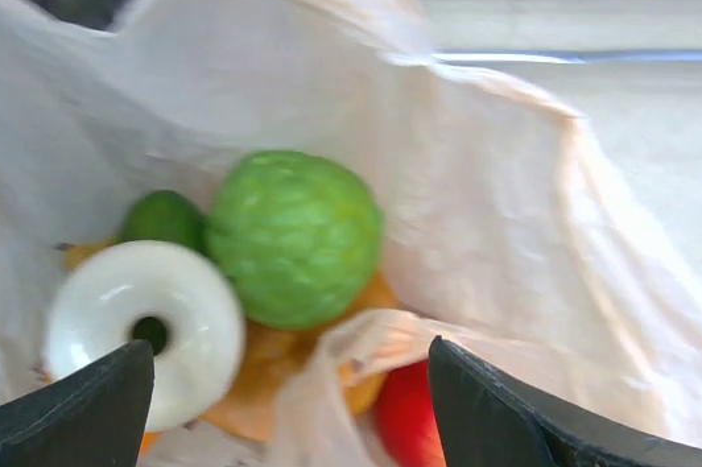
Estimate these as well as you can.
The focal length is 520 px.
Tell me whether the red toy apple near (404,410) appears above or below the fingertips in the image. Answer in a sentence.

The red toy apple near (404,410) appears below the fingertips in the image.

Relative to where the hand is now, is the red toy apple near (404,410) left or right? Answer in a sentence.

With respect to the fingers, the red toy apple near (404,410) is located on the right.

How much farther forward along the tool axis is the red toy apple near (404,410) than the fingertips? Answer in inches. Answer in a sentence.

In the gripper's forward direction, the gap from the tips to the red toy apple near (404,410) measures 1.3 in.

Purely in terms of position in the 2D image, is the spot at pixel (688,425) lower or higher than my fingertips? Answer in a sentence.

In the 2D image, the spot at pixel (688,425) appears lower than the fingertips.

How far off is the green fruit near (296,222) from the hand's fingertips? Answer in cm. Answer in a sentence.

The Euclidean distance from the gripper fingertips to the green fruit near (296,222) is 6.0 cm.

